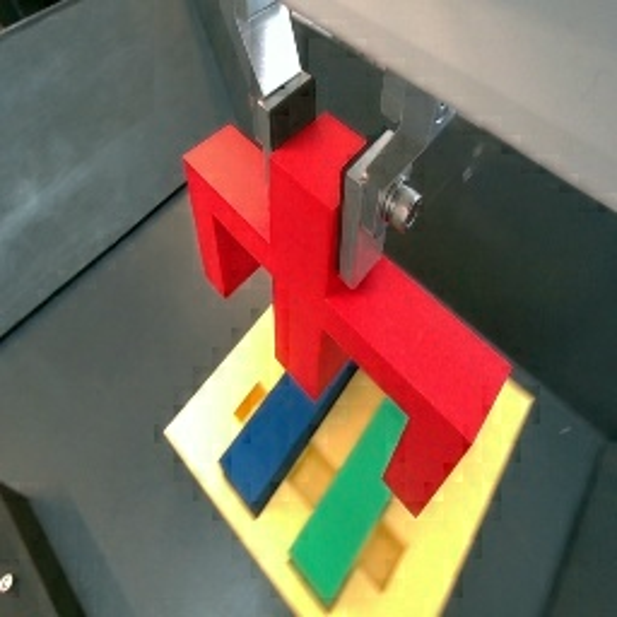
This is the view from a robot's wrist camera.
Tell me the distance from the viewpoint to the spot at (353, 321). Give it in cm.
14.0 cm.
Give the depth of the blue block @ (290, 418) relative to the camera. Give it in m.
0.298 m.
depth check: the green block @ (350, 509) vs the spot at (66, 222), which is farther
The spot at (66, 222).
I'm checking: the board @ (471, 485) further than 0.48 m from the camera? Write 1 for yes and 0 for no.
0
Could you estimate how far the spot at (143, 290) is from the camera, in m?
0.452 m.
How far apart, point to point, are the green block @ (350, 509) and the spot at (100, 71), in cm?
48.8 cm.
